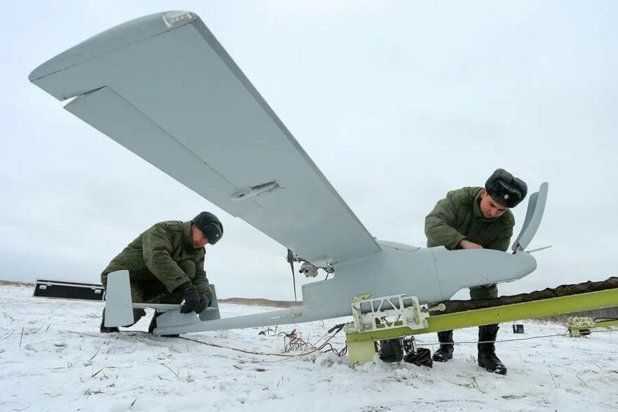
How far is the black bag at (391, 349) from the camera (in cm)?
287.1
